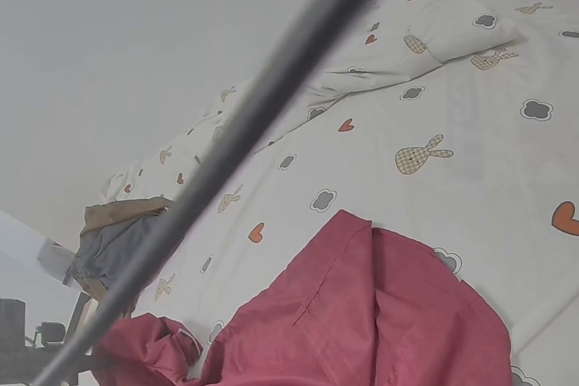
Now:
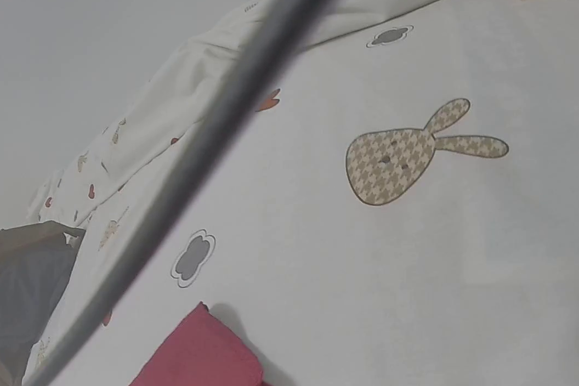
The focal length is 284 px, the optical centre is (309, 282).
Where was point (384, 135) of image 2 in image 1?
[410, 149]
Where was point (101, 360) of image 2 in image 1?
[260, 257]
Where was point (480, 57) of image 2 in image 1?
[451, 112]
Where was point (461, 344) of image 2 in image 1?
[434, 206]
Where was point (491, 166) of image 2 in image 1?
[447, 162]
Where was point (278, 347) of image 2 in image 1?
[377, 219]
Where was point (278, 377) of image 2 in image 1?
[378, 226]
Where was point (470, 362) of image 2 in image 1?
[436, 210]
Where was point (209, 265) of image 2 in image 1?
[335, 201]
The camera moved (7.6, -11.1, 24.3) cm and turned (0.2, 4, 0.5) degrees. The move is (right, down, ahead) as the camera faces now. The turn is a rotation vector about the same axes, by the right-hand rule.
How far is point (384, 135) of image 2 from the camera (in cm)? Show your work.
Match in image 1: (410, 149)
Lens distortion: too large to triangulate
Estimated depth ≈ 15.1 cm
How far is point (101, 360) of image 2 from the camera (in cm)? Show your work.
Match in image 1: (260, 257)
Lens distortion: too large to triangulate
Estimated depth ≈ 22.0 cm
